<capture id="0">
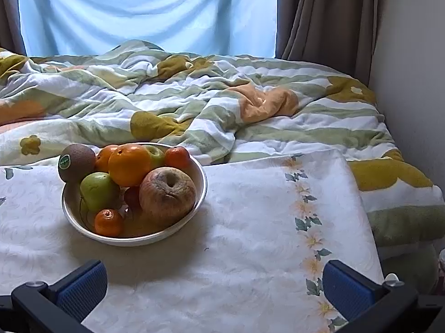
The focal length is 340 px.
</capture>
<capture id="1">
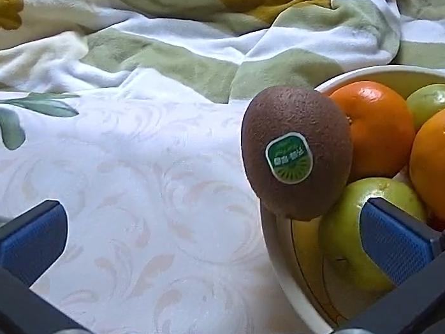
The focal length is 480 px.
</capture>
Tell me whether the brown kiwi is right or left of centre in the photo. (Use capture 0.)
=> left
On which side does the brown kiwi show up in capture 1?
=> right
